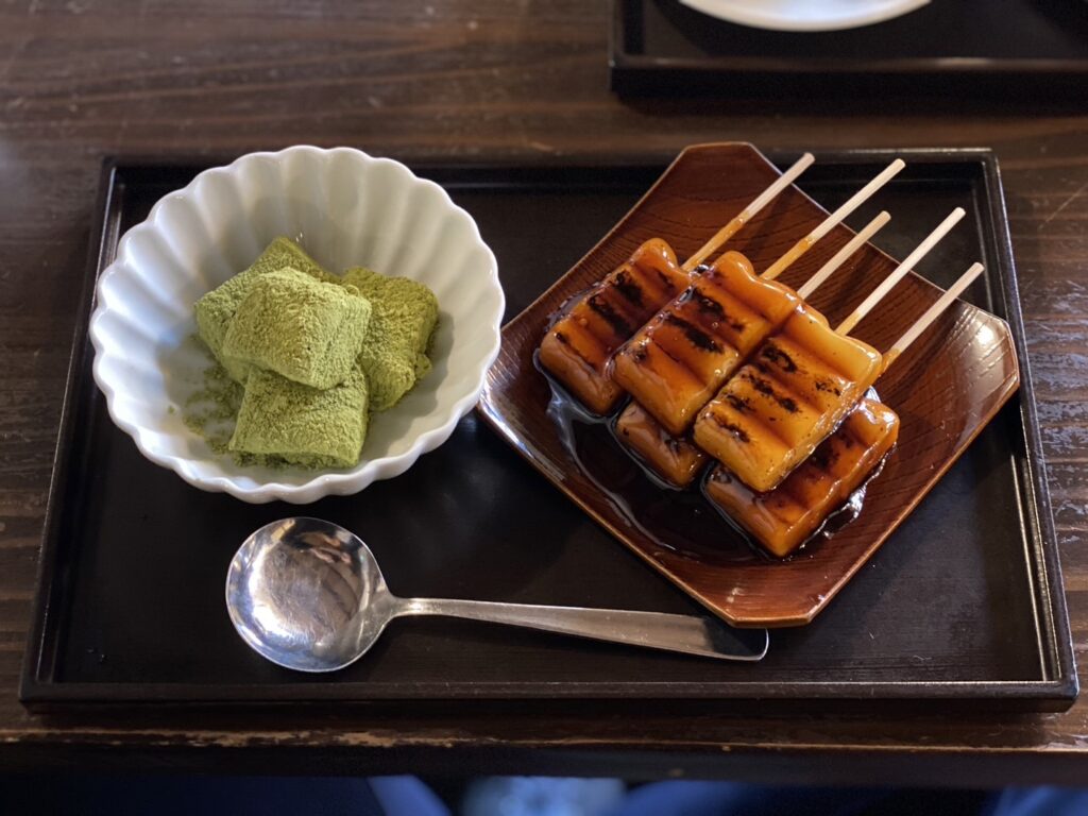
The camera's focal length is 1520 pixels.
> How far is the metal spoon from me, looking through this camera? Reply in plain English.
The camera sees the metal spoon at a depth of 46.7 cm.
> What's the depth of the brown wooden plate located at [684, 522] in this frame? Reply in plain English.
The distance between the lens and the brown wooden plate located at [684, 522] is 48.1 cm.
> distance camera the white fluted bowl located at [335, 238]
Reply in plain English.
Seen from the camera, the white fluted bowl located at [335, 238] lies at a depth of 51.4 cm.
